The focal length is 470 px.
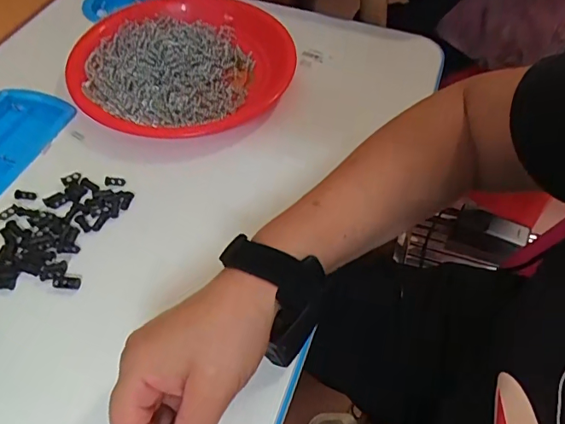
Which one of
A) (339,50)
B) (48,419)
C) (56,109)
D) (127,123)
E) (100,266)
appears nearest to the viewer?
(48,419)

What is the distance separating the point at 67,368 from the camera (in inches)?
13.16

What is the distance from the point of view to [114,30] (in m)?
0.55

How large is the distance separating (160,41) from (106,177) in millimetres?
176

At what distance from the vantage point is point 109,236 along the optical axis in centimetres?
39.9

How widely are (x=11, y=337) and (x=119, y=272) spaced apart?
0.277 ft

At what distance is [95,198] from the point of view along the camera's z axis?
0.42m

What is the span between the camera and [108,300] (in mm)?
369

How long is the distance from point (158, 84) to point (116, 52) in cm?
8.1

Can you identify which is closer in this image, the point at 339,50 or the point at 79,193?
the point at 79,193

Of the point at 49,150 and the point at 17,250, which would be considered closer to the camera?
the point at 17,250

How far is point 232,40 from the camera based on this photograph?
0.54 m

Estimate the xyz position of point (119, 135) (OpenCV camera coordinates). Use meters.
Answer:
(-0.149, -0.070, 0.444)

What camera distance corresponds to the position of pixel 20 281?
37.2 cm

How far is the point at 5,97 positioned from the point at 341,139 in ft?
1.97

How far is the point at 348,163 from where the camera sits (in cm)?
33.3

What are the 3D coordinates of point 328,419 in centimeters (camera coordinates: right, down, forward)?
(8.5, 38.5, 87.3)

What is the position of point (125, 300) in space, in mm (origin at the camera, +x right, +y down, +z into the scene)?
(-120, 68, 371)

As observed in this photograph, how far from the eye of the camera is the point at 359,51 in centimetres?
63.8

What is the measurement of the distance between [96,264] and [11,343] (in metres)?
0.08

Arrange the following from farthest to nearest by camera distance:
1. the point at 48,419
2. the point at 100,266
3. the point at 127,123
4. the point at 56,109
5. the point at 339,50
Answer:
1. the point at 339,50
2. the point at 56,109
3. the point at 127,123
4. the point at 100,266
5. the point at 48,419

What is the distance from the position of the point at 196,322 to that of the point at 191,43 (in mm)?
371

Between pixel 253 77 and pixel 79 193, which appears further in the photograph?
pixel 253 77
